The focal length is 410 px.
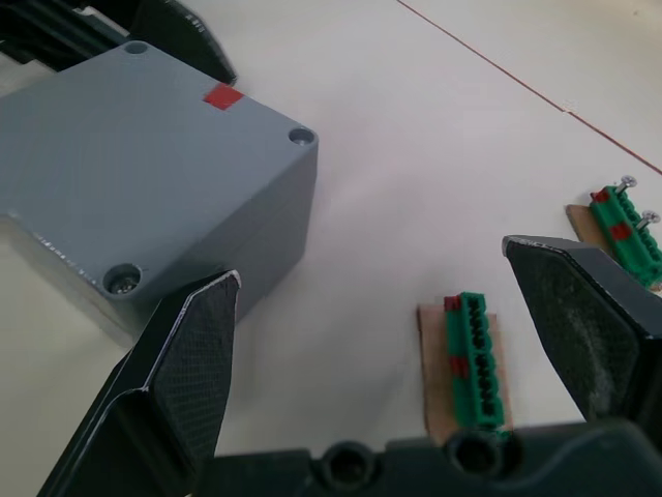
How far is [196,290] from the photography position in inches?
3.36

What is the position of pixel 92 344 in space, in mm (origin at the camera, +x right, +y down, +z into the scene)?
(-76, 31, 128)

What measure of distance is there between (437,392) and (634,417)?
0.265 feet

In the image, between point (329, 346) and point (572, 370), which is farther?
point (329, 346)

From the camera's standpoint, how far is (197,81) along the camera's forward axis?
127 millimetres

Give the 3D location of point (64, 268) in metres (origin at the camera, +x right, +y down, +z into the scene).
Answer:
(-0.058, 0.005, 0.087)

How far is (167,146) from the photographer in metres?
0.108

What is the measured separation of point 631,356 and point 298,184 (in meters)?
0.087

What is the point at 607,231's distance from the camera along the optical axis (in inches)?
7.32

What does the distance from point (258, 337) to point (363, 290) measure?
0.044 metres

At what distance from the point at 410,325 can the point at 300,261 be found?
0.047 m

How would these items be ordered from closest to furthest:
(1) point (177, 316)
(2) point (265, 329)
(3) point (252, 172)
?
(1) point (177, 316), (3) point (252, 172), (2) point (265, 329)

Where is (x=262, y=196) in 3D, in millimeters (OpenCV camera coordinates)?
(-18, -13, 105)

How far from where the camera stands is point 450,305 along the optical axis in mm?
152

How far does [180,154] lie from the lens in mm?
107

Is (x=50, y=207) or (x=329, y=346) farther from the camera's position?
(x=329, y=346)

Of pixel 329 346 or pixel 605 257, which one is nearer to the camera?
pixel 605 257

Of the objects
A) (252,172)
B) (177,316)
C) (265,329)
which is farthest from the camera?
(265,329)

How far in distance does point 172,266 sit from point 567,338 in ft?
0.258

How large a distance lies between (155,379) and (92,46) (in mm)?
154

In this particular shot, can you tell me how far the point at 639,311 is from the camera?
0.205ft

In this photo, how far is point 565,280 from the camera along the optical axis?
0.253 ft

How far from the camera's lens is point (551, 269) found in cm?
8.2
